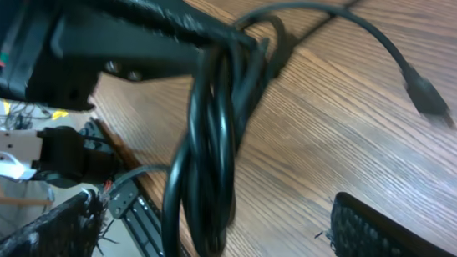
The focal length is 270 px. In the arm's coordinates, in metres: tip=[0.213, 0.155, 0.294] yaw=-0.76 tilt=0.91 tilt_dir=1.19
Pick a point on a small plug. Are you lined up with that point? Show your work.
Small plug: at (429, 103)
Where the gripper would land if lowered vertically: (219, 204)
Error right in the image ≈ 0.142 m
Error up in the image ≈ 0.128 m
Image right, in the arm's axes = (cos(yaw), sin(yaw)) = (cos(-0.76), sin(-0.76)) = (0.725, -0.689)
Image up, in the arm's axes = (-sin(yaw), cos(yaw)) = (0.689, 0.725)
Move = error right × image right + error up × image up = 0.142 × (0.725, -0.689) + 0.128 × (0.689, 0.725) = (0.191, -0.005) m
Goal = tip + move = (0.213, 0.155) + (0.191, -0.005) = (0.404, 0.150) m
Length of the move = √(0.191² + (-0.005)²) = 0.191 m
Lined up (within 0.02 m)? 0.191 ≥ 0.02, so no
